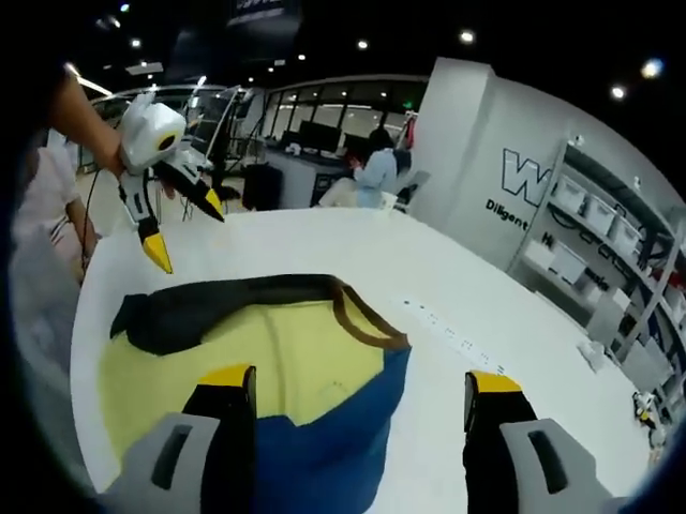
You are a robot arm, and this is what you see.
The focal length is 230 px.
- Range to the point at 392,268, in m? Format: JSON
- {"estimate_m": 0.533}
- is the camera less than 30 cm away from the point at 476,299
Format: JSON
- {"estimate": false}
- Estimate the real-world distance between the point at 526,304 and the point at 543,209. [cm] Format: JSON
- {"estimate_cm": 126.4}
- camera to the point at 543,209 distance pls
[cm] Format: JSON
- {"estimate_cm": 127.2}
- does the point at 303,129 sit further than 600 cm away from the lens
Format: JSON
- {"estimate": false}
